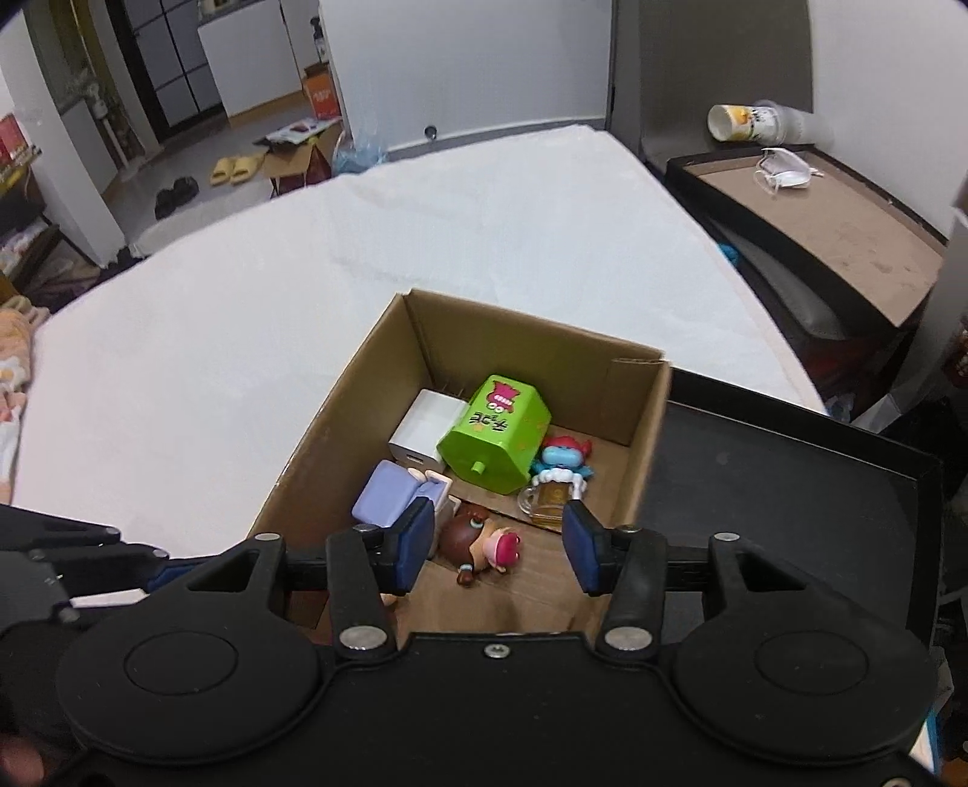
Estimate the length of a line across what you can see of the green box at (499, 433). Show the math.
Real size: about 4.7 cm
Edge pixels: (459, 419), (539, 448)
Apparent size = sqrt((539 - 459)^2 + (448 - 419)^2) = 85 px
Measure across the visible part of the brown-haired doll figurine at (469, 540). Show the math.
Real size: about 3.8 cm
Edge pixels: (449, 521), (500, 571)
Apparent size = sqrt((500 - 449)^2 + (571 - 521)^2) = 71 px
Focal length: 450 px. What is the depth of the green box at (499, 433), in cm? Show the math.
Depth = focal length * real size / apparent size = 450 * 4.7 / 85 = 24.9 cm
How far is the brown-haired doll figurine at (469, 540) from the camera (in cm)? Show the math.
Depth = focal length * real size / apparent size = 450 * 3.8 / 71 = 24.1 cm
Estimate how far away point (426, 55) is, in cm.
104.3
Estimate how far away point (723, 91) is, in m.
0.523
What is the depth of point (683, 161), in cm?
47.6
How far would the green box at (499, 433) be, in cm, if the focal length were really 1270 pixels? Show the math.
Depth = focal length * real size / apparent size = 1270 * 4.7 / 85 = 70.2 cm
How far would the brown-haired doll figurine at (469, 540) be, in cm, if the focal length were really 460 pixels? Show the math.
Depth = focal length * real size / apparent size = 460 * 3.8 / 71 = 24.6 cm
